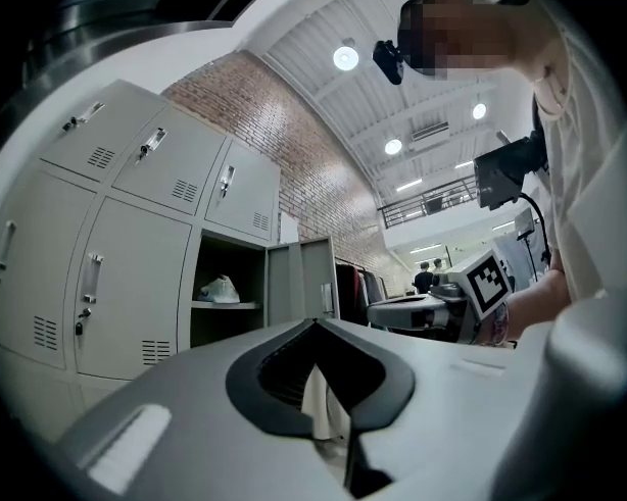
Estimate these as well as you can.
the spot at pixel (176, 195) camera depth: 0.35 m.
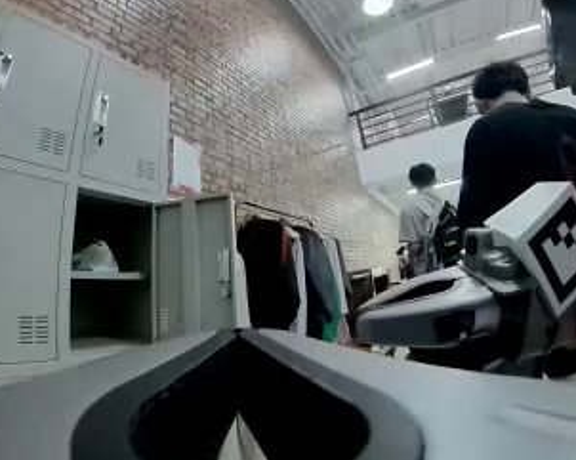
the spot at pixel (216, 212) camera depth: 0.78 m.
